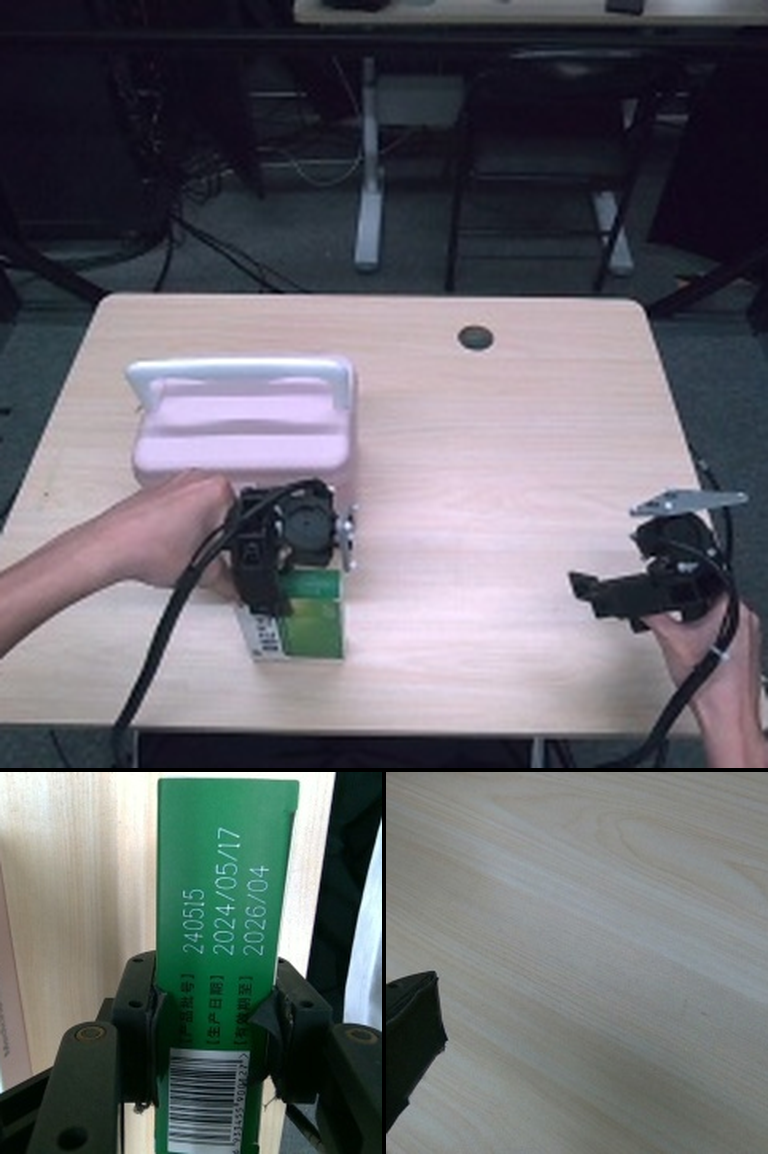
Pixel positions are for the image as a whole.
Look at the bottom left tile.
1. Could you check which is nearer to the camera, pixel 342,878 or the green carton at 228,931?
Between pixel 342,878 and the green carton at 228,931, the lens is nearest to the green carton at 228,931.
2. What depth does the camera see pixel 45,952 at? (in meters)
Pixel 45,952 is at a depth of 0.221m.
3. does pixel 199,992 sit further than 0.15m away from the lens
No.
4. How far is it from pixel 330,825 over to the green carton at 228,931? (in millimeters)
From pixel 330,825 to the green carton at 228,931 it is 262mm.
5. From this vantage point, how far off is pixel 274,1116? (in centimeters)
The estimated depth of pixel 274,1116 from the camera is 27.1cm.
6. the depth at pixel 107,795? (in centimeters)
From the viewpoint of this photo, pixel 107,795 is 19.6cm away.
